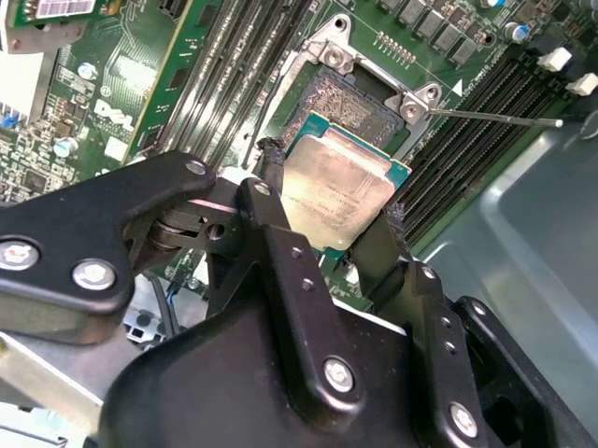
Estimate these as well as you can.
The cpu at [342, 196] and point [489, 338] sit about 6.9 cm from each other.
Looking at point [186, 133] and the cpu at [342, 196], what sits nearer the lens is the cpu at [342, 196].
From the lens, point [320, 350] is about 6.3 cm away.
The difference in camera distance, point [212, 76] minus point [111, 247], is 11.0 cm.
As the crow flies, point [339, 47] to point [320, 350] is 14.7 cm.
